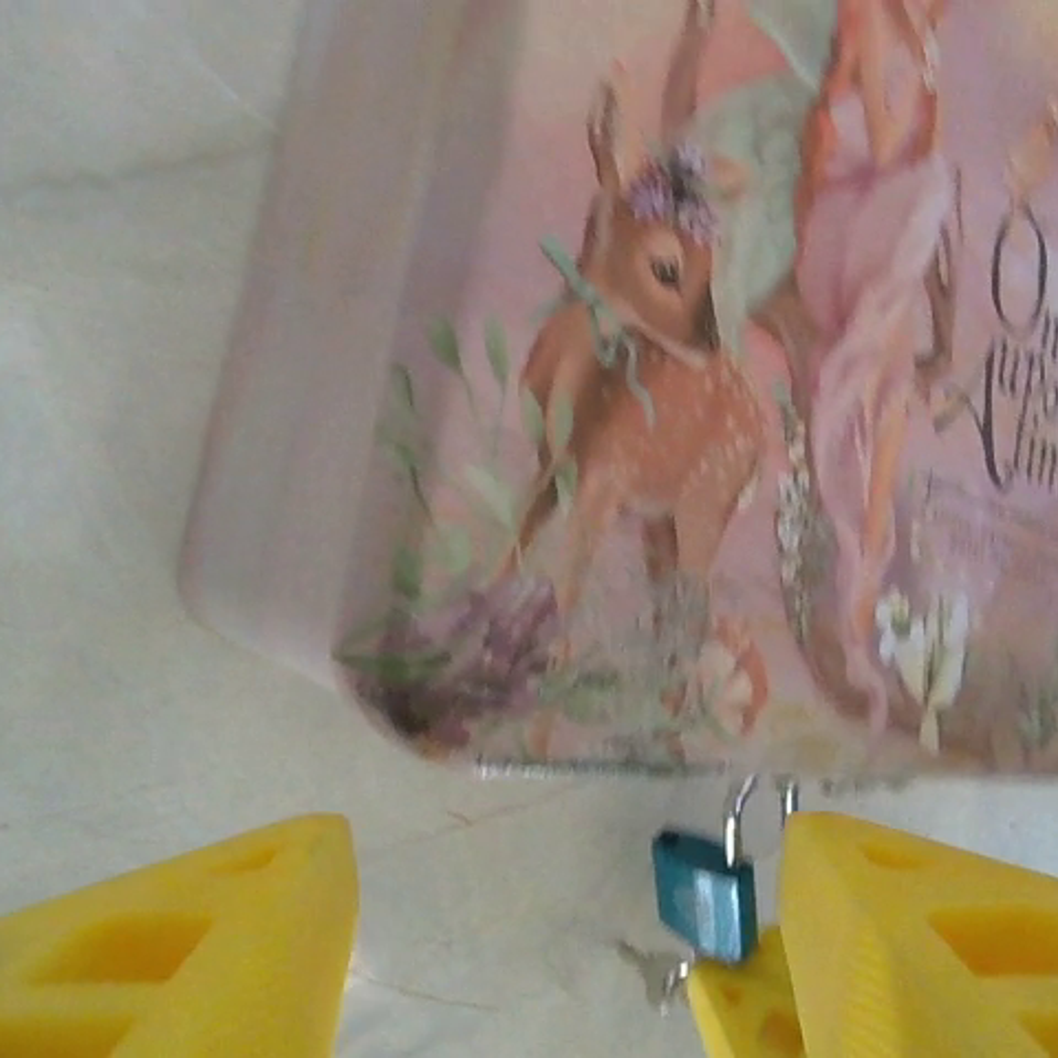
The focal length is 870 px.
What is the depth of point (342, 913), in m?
0.088
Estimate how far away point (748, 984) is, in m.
0.199
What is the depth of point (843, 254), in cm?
14.1
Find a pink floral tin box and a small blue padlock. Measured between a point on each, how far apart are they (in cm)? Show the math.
Pink floral tin box: pixel (702, 397), depth ≈ 12.2 cm
Small blue padlock: pixel (708, 904), depth ≈ 19.5 cm
Offset in the image plane ≈ 10.4 cm
Depth offset = 19.5 − 12.2 = 7.3 cm
Total distance = √(offset in the image plane² + depth offset²) = √(10.4² + 7.3²) = 12.7 cm
